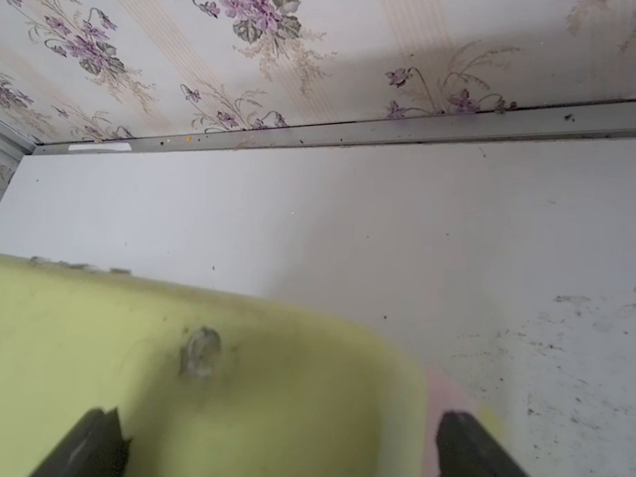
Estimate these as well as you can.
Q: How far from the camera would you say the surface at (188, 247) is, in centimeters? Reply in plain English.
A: In this image, the depth of the surface at (188, 247) is roughly 43.0 centimeters.
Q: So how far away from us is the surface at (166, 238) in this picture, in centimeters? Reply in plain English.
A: The z-distance from the camera to the surface at (166, 238) is 44.5 centimeters.
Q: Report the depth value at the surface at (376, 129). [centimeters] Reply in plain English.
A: In camera coordinates, the surface at (376, 129) has a depth of 39.5 centimeters.
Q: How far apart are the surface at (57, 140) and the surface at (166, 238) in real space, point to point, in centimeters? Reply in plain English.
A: The surface at (166, 238) lies at a distance from the surface at (57, 140) of about 32.8 centimeters.
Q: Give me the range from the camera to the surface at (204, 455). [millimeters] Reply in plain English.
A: In this image, the depth of the surface at (204, 455) is roughly 93 millimeters.
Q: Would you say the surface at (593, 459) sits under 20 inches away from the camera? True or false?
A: true
